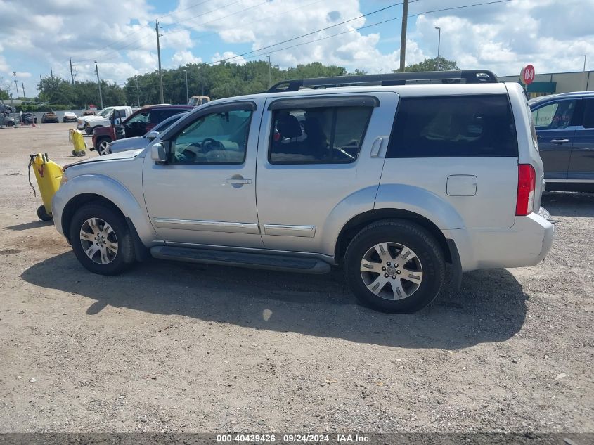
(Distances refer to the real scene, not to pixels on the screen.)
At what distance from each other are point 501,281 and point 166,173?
3.67 m

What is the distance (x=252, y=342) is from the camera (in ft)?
12.8

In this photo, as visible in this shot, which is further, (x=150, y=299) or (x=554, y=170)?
(x=554, y=170)

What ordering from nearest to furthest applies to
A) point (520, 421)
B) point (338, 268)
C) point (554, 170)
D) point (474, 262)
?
point (520, 421) → point (474, 262) → point (338, 268) → point (554, 170)

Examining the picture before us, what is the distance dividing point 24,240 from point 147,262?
238 centimetres

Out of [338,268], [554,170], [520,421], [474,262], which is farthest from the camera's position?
[554,170]

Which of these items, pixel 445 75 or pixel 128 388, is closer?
pixel 128 388

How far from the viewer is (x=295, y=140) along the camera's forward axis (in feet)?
14.8

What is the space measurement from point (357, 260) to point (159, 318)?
73.2 inches

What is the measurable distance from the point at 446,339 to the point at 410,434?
1.27m

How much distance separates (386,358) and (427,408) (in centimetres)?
63

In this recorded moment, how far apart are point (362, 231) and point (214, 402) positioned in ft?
6.32

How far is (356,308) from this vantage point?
443cm

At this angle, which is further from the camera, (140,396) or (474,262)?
(474,262)

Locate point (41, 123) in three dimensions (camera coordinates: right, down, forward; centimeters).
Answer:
(-3641, -1410, 6875)

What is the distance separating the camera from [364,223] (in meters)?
4.45

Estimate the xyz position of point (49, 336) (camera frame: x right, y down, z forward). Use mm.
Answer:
(-2077, 956, 4055)

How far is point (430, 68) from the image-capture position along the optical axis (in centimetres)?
5625

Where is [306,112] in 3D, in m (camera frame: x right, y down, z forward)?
(0.09, -1.02, 4.50)

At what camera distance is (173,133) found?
496cm

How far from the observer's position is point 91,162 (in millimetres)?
5414

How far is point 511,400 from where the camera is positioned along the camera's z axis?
3.07m

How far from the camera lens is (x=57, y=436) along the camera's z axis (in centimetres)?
282
